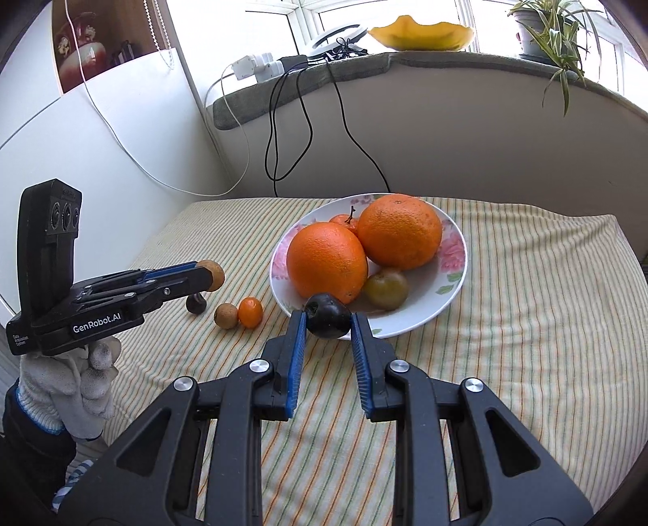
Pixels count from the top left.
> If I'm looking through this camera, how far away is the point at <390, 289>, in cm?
It's 18.0cm away.
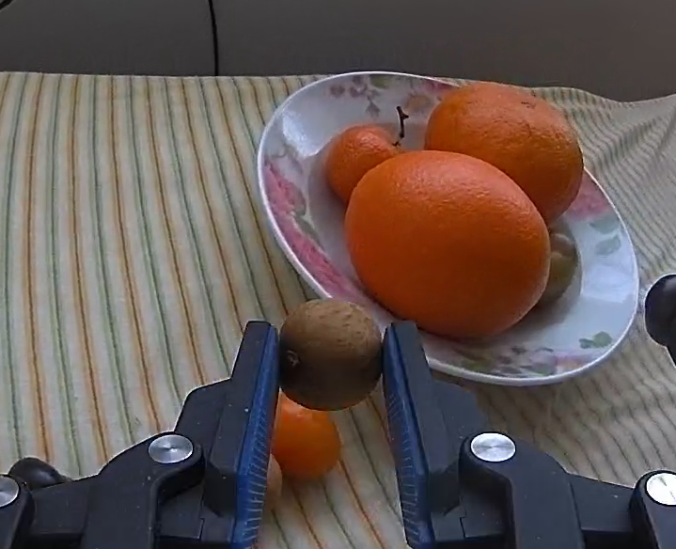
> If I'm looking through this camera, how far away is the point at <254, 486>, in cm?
It's 8.2cm away.
